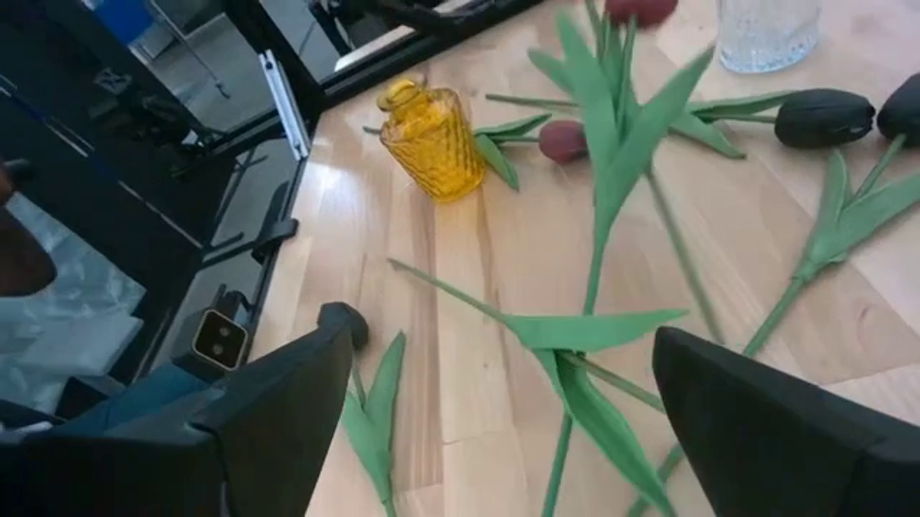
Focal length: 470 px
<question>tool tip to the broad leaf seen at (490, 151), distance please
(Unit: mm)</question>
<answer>~320 mm.</answer>
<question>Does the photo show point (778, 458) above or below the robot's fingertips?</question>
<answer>Below.</answer>
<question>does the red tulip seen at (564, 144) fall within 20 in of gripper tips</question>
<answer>Yes.</answer>
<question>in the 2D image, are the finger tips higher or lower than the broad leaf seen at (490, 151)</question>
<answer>Lower.</answer>
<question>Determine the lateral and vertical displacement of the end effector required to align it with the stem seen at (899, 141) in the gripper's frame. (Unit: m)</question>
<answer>0.230 m right; 0.028 m up.</answer>
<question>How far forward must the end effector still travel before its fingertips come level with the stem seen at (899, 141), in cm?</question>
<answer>~16.6 cm.</answer>
